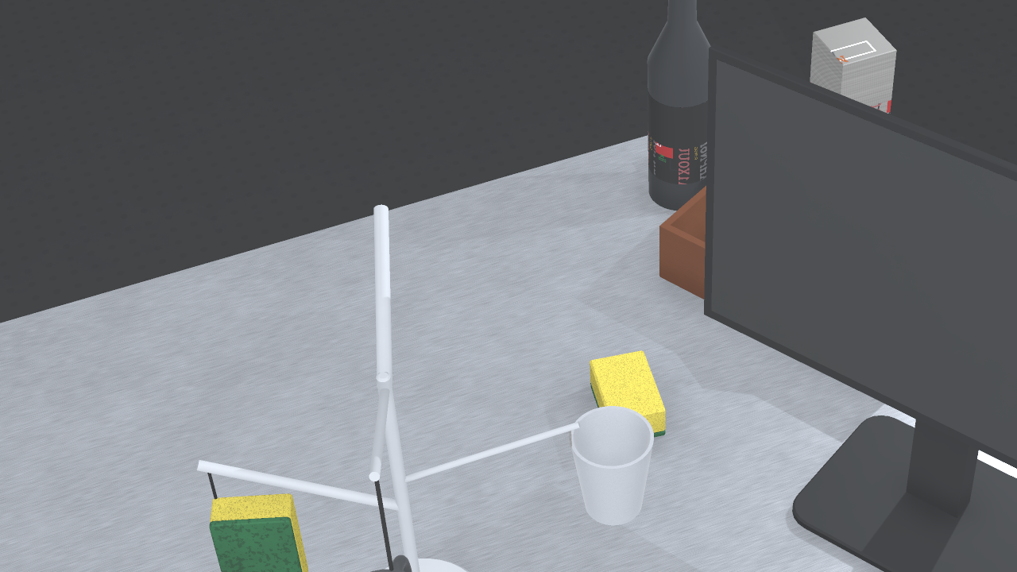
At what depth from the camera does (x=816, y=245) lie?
161.9cm

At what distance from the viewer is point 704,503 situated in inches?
69.65

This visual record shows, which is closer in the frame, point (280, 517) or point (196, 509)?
point (280, 517)

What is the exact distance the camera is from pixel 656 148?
204.4cm

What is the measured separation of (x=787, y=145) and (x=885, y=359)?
0.744 ft

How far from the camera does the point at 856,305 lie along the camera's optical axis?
5.348 ft

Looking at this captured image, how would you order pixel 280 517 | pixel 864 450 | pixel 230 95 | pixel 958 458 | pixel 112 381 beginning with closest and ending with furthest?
pixel 280 517 < pixel 958 458 < pixel 864 450 < pixel 112 381 < pixel 230 95

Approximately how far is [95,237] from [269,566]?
6.239 feet

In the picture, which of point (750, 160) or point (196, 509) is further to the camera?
point (196, 509)

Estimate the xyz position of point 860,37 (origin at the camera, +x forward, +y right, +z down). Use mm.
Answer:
(2009, 391, -276)

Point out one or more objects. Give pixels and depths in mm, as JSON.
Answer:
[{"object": "sponge", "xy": [628, 387], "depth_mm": 1836}]

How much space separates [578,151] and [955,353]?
1.923 meters

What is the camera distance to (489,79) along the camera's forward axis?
11.967ft

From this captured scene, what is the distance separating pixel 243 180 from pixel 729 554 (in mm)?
1933

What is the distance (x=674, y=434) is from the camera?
6.027 ft

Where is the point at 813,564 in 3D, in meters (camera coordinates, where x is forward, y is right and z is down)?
(1.707, 0.288, 0.263)

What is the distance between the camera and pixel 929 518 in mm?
1726

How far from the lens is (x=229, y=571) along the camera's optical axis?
157.7 centimetres
